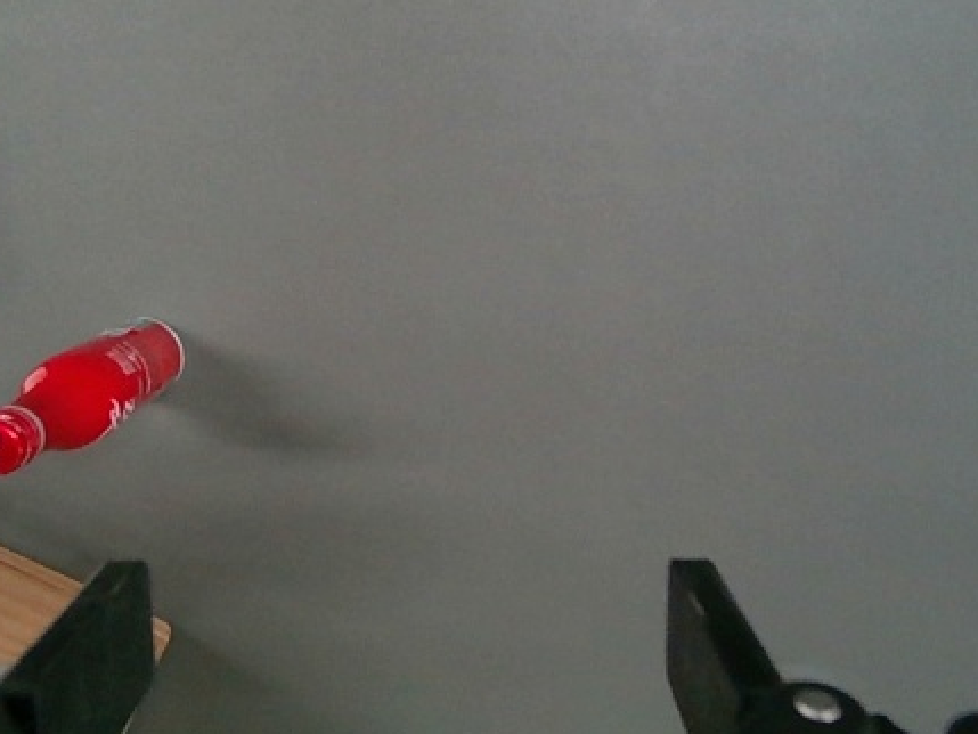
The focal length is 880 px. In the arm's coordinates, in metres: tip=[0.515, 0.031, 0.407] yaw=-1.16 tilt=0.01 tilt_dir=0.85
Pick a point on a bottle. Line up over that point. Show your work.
Bottle: at (87, 388)
Going straight down, the gripper lands at: (446, 280)
Error right in the picture ≈ -0.187 m
Error up in the picture ≈ -0.038 m
Picture right, in the arm's axes = (cos(yaw), sin(yaw)) = (cos(-1.16), sin(-1.16)) = (0.399, -0.917)
Picture up, in the arm's axes = (-sin(yaw), cos(yaw)) = (0.917, 0.399)
Move = error right * picture right + error up * picture up = -0.187 * (0.399, -0.917) + (-0.038) * (0.917, 0.399) = (-0.109, 0.156) m
Goal = tip + move = (0.515, 0.031) + (-0.109, 0.156) = (0.406, 0.187) m
Distance to move = sqrt((-0.109)^2 + 0.156^2) = 0.190 m
Lined up before moving (within 0.02 m)? 0.190 >= 0.02, so no
